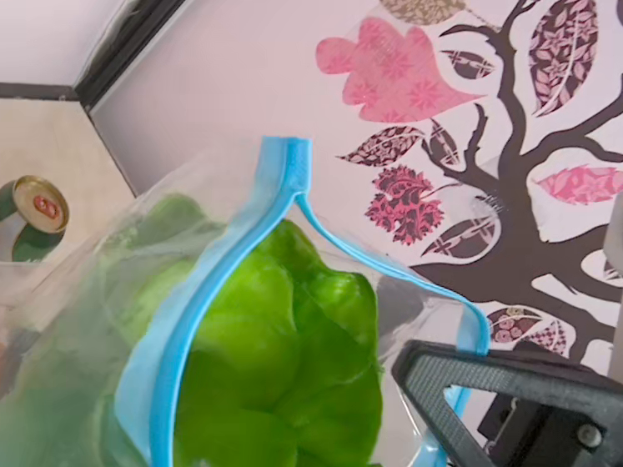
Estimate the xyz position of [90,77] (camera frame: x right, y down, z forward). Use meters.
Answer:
(-0.334, -0.222, 0.787)

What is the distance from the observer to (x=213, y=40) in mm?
742

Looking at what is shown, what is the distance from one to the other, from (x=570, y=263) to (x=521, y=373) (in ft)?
1.530

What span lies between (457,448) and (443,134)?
490 millimetres

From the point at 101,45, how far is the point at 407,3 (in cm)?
42.1

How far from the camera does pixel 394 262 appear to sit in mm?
713

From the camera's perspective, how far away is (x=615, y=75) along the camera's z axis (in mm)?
621

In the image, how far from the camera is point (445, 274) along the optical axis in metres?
0.697

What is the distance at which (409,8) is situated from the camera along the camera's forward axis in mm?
665

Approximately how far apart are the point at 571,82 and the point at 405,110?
0.155 meters

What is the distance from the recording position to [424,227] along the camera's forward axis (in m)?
0.696

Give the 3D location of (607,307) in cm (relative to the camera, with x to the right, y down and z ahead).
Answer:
(27.8, 6.5, 65.4)

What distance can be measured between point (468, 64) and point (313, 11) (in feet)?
0.611

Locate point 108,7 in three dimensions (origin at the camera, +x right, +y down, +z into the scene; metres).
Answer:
(-0.279, -0.292, 0.714)

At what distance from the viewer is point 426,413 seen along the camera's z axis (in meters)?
0.223

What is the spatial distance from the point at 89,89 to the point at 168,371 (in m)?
0.792

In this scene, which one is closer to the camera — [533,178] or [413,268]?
[533,178]

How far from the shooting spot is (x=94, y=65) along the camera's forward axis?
2.562 ft

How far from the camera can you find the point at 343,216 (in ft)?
2.370
